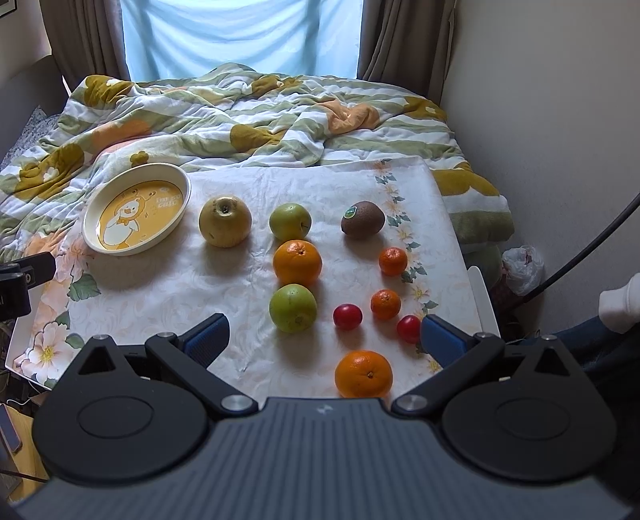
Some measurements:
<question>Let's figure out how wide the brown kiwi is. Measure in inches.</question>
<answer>approximately 2 in</answer>
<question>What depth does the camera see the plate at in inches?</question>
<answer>approximately 17 in</answer>
